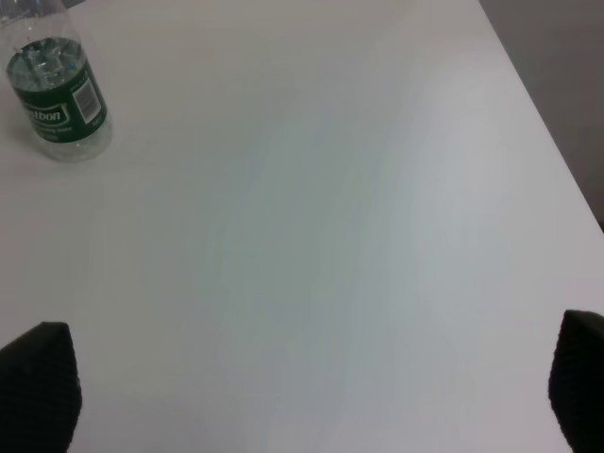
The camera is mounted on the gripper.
[request] Say whether the bottle is left of the gripper. Answer in JSON.
[reply] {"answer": true}
[request] Question for the scene: gripper goes 200 millimeters ahead in its facing direction — is the bottle still beyond it? Answer in JSON.
[reply] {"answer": true}
[request] From the gripper's perspective, how far above or below its aim is the bottle in mm? Answer in JSON. Count up as positive.
[reply] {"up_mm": 33}
